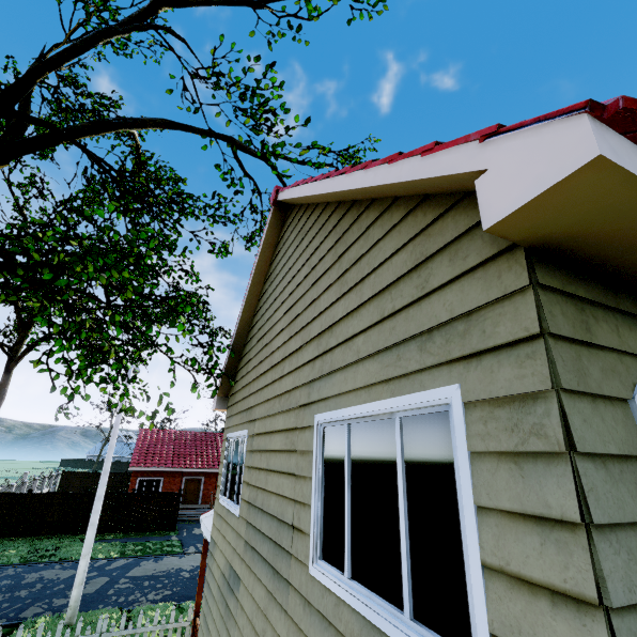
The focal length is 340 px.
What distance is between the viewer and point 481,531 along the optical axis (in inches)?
64.6

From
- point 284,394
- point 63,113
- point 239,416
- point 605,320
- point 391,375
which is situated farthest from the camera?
point 63,113

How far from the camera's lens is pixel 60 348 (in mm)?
6318

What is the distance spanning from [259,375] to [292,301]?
1.79 meters

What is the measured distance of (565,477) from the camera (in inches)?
53.5

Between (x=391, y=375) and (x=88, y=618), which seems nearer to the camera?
(x=391, y=375)

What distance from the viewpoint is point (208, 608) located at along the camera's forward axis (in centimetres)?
642

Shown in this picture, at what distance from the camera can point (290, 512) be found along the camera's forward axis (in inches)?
148

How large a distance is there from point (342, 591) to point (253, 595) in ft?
8.12

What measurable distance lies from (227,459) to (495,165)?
764 cm

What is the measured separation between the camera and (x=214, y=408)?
8.56 metres

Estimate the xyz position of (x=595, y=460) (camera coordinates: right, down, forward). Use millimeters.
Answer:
(1134, 580, 1405)

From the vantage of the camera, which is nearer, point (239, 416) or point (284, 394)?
point (284, 394)

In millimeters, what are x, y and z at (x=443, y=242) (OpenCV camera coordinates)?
(816, -500, 2257)

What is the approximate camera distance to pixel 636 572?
1276 mm

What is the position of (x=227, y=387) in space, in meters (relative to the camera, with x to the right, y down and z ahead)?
(-2.29, 1.73, 8.52)

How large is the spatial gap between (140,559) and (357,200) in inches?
860

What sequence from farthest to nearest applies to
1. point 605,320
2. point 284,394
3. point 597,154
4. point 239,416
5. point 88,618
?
point 88,618 → point 239,416 → point 284,394 → point 605,320 → point 597,154

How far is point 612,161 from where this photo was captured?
4.03ft

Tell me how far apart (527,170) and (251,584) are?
541 cm

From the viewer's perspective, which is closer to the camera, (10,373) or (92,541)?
(92,541)

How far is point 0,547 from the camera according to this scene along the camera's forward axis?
1798 centimetres

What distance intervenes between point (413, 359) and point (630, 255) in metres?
1.26
